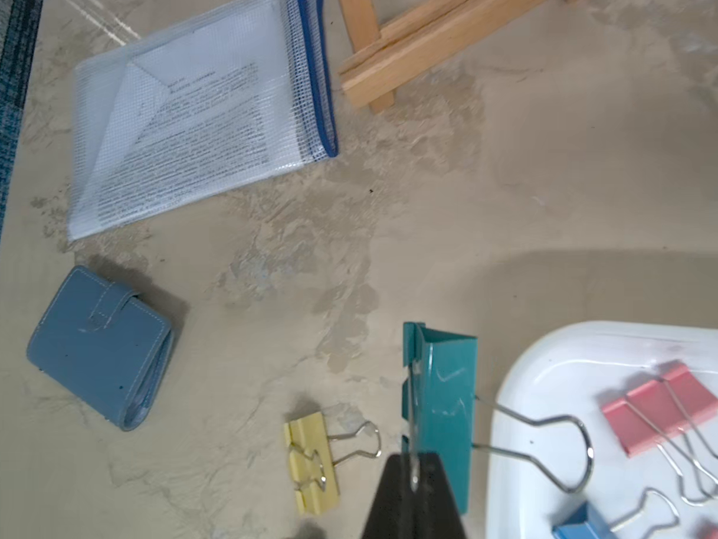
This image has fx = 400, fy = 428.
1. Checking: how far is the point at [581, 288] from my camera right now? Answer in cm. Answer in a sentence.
From the viewpoint of this photo, the point at [581, 288] is 22cm away.
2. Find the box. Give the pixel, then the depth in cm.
[544, 342], 17cm
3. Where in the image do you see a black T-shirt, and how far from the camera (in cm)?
No black T-shirt in view, so I can't say.
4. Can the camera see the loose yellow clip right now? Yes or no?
Yes.
